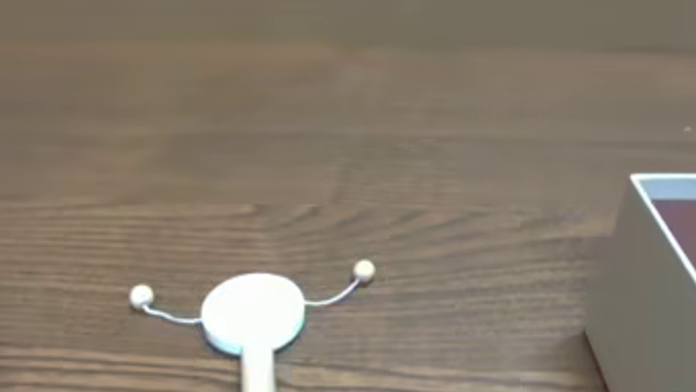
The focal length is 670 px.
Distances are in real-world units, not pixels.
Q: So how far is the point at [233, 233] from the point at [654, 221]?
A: The vector from the point at [233, 233] to the point at [654, 221] has a length of 0.225 m.
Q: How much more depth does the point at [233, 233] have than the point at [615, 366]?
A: Relative to the camera, the point at [233, 233] is deeper than the point at [615, 366] by 0.096 m.
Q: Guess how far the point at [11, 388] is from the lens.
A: The distance from the camera to the point at [11, 388] comes out to 0.294 m.
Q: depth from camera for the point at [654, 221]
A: The distance from the camera to the point at [654, 221] is 0.252 m.
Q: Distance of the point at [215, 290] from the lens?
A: The camera sees the point at [215, 290] at a depth of 0.334 m.
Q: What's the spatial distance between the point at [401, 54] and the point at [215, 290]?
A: The real-world distance between the point at [401, 54] and the point at [215, 290] is approximately 0.331 m.
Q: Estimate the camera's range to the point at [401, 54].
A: The z-distance from the camera to the point at [401, 54] is 0.591 m.
